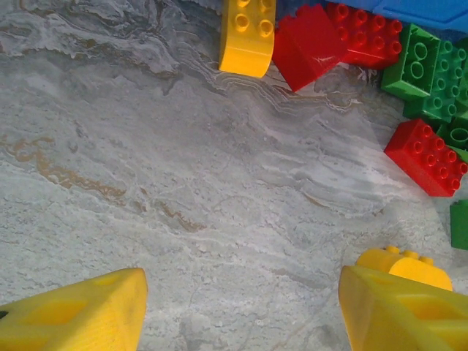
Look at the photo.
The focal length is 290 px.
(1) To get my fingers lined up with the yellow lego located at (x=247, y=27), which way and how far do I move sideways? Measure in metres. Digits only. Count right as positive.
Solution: +0.003
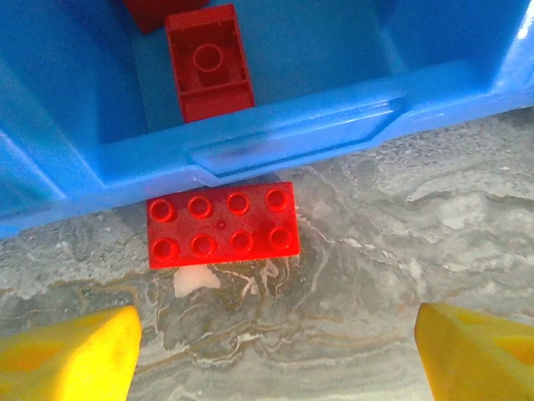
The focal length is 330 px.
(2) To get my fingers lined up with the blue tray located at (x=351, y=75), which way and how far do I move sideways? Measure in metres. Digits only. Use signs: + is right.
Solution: +0.038
